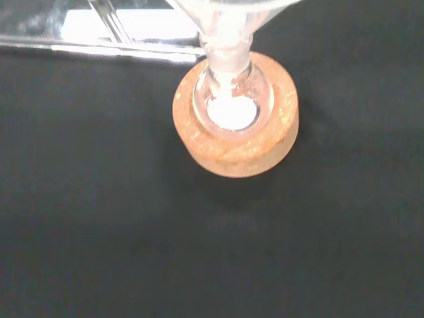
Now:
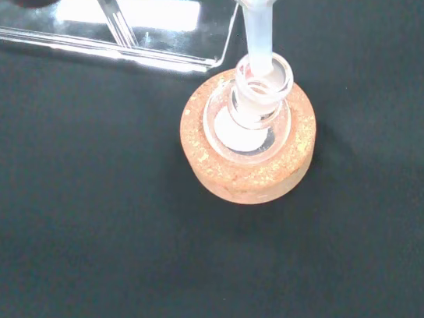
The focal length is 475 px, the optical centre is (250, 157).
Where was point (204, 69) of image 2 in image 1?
[194, 59]
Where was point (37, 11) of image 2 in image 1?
[37, 16]
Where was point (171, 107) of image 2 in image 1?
[165, 95]
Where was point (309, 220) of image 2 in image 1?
[298, 187]
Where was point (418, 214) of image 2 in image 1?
[400, 175]
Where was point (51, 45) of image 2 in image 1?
[51, 47]
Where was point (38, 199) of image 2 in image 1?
[49, 187]
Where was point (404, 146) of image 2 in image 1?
[383, 114]
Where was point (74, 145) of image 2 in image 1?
[78, 136]
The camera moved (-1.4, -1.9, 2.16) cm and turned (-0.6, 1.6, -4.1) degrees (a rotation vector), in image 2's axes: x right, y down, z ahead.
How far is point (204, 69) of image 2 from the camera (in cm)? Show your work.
Same point in image 1: (194, 59)
Lens distortion: small
With the camera's turn undone = (194, 59) rotated by (0.6, -1.6, 4.1) degrees = (188, 49)
Disparity in y = 49 - 69 = -20 px
Pixels from centre = 49 - 157 = -108 px
Depth = (focal length * move down - pixels from centre * move ahead) / disparity = (475 * (-1.9) - (-108) * 2.16) / (-20) = (-902.5 - (-233.28)) / (-20) = -669.22 / (-20) = 33.5 cm
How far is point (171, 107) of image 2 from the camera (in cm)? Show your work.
Same point in image 1: (165, 95)
Lens distortion: small
With the camera's turn undone = (165, 95) rotated by (0.6, -1.6, 4.1) degrees = (156, 83)
Disparity in y = 83 - 107 = -24 px
Pixels from centre = 83 - 157 = -74 px
Depth = (focal length * move down - pixels from centre * move ahead) / disparity = (475 * (-1.9) - (-74) * 2.16) / (-24) = (-902.5 - (-159.84)) / (-24) = -742.66 / (-24) = 30.9 cm
